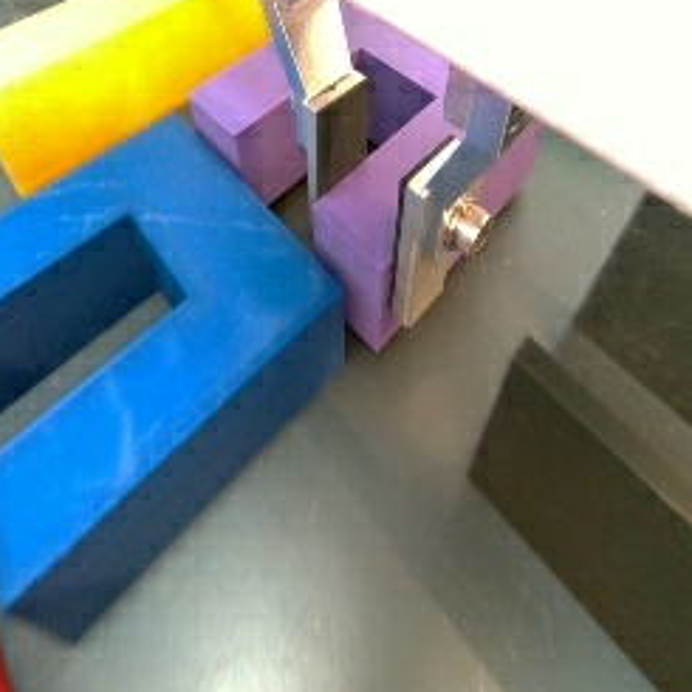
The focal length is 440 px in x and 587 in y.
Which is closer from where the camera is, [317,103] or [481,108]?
[481,108]

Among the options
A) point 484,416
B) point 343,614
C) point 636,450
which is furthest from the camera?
point 484,416

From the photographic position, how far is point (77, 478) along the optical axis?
107 mm

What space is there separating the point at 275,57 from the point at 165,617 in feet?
0.57

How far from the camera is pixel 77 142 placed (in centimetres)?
20.4

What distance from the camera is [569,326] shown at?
16.4cm

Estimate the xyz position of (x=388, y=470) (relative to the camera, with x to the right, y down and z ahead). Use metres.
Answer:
(0.013, 0.029, 0.139)

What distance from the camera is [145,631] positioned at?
119mm

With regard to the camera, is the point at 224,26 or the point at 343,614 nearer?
the point at 343,614

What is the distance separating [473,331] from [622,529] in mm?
77

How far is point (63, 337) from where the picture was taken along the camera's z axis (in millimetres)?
154

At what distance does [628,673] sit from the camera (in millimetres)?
114

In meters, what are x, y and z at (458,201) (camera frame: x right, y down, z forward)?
(0.032, -0.031, 0.125)

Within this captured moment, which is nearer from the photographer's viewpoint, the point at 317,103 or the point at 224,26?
the point at 317,103

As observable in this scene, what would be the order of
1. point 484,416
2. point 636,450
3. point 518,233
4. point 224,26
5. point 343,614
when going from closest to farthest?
point 636,450 → point 343,614 → point 484,416 → point 518,233 → point 224,26

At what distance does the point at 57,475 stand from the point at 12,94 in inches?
5.52

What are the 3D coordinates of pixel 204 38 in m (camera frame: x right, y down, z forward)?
(-0.072, -0.118, 0.224)

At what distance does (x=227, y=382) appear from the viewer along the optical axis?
119mm

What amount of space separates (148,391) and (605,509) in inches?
4.48

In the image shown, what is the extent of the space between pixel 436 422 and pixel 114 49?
0.19 meters

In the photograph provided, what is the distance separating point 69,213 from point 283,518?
0.351 ft

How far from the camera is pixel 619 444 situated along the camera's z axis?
0.09 m

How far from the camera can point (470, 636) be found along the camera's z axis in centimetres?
11.8
